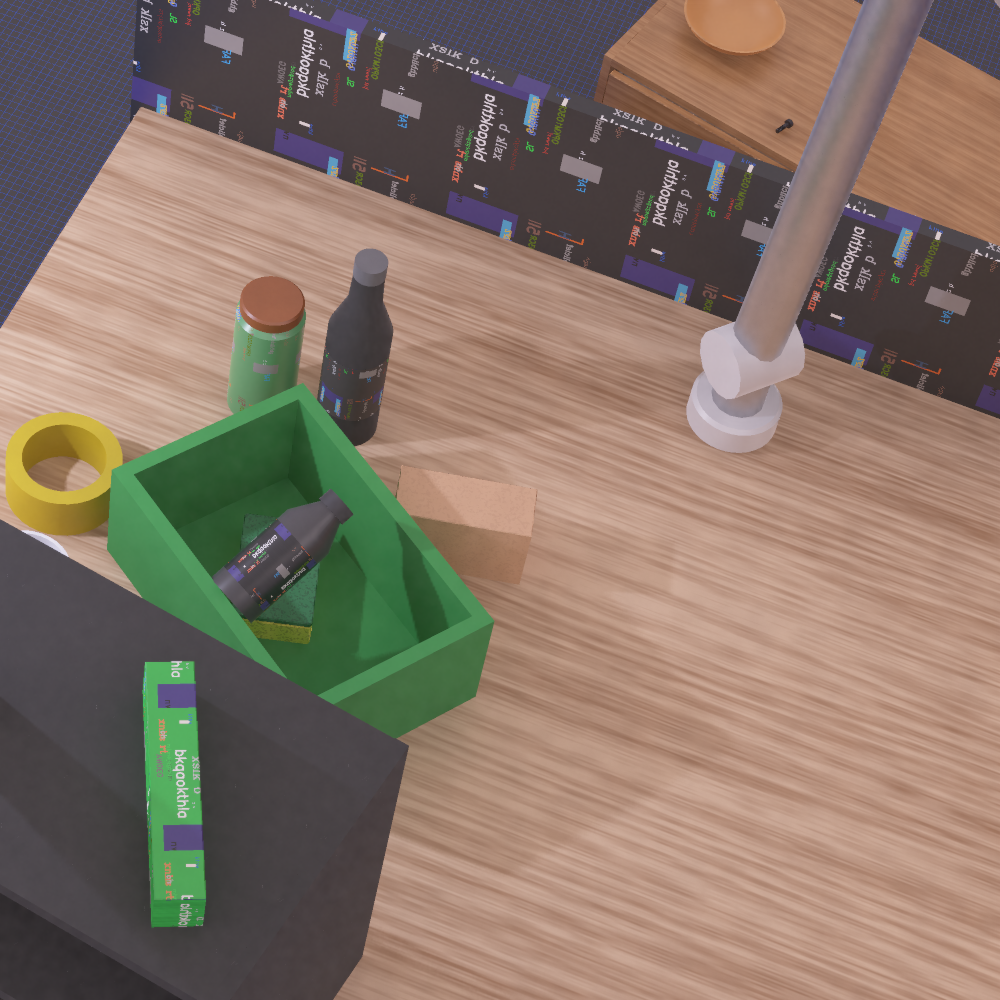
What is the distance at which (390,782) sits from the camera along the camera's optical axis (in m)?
2.14

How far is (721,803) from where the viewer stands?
254.2 cm

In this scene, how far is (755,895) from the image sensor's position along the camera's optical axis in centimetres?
249.1

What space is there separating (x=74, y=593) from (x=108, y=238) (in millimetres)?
735

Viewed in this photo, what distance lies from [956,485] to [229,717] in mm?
942

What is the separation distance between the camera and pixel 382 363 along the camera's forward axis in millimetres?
2638

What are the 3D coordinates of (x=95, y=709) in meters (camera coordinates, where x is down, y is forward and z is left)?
(0.154, 2.119, 0.297)

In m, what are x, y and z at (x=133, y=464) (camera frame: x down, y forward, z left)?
(-0.031, 2.522, 0.320)

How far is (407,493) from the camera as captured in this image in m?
2.60

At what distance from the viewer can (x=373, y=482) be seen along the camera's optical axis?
2.55m

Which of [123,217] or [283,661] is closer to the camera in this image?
[283,661]

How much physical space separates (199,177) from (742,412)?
601 millimetres

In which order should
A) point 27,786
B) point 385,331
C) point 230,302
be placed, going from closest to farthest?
1. point 27,786
2. point 385,331
3. point 230,302

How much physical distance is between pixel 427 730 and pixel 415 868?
14.0 cm

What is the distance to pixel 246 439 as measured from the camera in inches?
101.91

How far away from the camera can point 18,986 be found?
2.15m

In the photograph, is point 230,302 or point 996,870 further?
point 230,302
